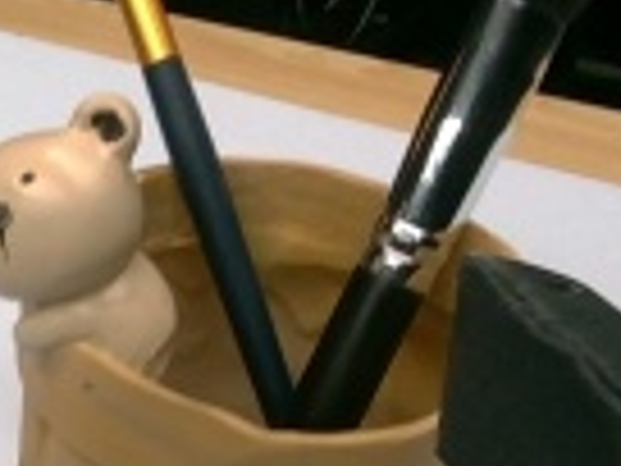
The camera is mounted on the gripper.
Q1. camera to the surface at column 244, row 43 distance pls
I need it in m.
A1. 0.473 meters.

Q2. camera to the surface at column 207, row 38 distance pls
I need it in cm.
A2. 47.1 centimeters.

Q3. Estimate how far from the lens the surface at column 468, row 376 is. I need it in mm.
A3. 97 millimeters.

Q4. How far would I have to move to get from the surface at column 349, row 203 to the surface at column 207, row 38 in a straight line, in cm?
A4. 30.9 centimeters.

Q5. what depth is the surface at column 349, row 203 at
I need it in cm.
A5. 18.0 centimeters.

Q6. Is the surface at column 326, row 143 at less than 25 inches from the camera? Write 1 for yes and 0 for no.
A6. 1

